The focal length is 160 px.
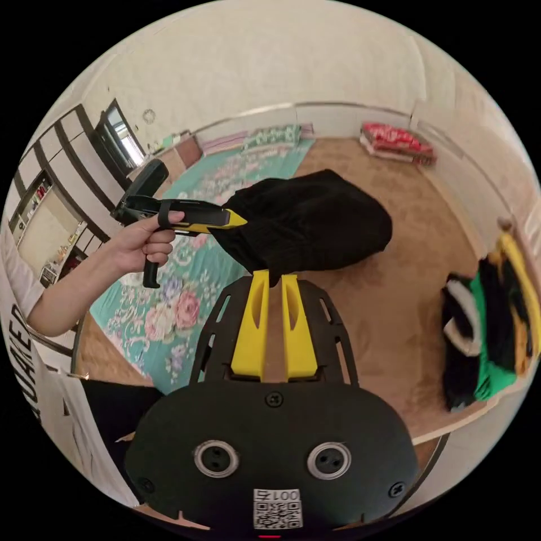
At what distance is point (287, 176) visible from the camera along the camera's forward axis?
747mm

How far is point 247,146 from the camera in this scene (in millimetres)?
1103

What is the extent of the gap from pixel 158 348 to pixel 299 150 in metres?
1.401

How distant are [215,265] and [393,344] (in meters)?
0.571

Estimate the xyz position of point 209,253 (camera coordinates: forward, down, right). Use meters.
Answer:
(0.558, -0.085, -0.232)

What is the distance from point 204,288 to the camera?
1.584ft

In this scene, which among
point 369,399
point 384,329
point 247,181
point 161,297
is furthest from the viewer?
point 247,181

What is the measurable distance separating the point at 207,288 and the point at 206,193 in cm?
69.9

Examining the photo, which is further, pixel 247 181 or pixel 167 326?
pixel 247 181

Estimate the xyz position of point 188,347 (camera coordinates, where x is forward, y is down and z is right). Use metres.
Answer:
(0.386, 0.198, -0.237)

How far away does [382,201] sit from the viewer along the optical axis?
53.1 cm

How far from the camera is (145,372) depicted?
0.359 meters

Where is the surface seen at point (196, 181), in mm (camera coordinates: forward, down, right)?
(1041, -753, -602)

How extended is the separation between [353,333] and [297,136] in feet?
4.711

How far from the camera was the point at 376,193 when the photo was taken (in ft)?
1.842

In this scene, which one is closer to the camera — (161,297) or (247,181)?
(161,297)

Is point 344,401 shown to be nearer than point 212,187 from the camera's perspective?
Yes

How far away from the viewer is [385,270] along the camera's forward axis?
1.288 feet

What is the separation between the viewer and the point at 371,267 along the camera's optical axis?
40.8 centimetres

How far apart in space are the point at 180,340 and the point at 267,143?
1.461 meters

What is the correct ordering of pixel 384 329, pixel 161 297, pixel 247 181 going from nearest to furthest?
pixel 384 329, pixel 161 297, pixel 247 181

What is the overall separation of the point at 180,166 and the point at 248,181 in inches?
47.50

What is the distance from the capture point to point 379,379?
26.5cm
